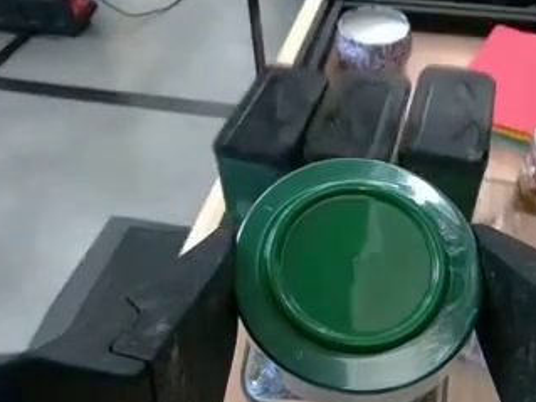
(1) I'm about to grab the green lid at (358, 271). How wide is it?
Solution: I'd estimate 4.1 cm.
